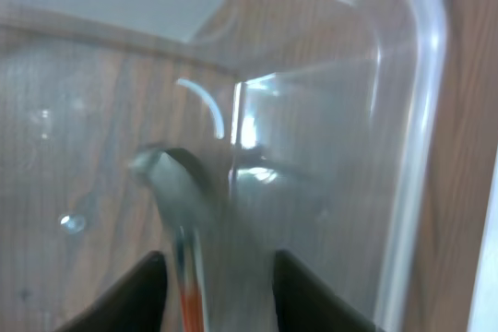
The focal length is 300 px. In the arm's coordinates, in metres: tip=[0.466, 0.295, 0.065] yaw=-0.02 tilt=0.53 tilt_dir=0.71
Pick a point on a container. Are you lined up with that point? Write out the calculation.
Container: at (283, 86)
Spot straight below the gripper: (160, 218)
Offset right in the image ≈ 0.074 m
Offset up in the image ≈ 0.075 m
Image right, in the arm's axes = (cos(yaw), sin(yaw)) = (cos(-0.02), sin(-0.02)) = (1.000, -0.020)
Image up, in the arm's axes = (-sin(yaw), cos(yaw)) = (0.020, 1.000)
Move = offset right * image right + offset up * image up = 0.074 * (1.000, -0.020) + 0.075 * (0.020, 1.000) = (0.075, 0.074) m
New position = tip + move = (0.466, 0.295) + (0.075, 0.074) = (0.541, 0.369) m
Length of the move = sqrt(0.075^2 + 0.074^2) = 0.105 m
Lined up (within 0.02 m)? 0.105 >= 0.02, so no
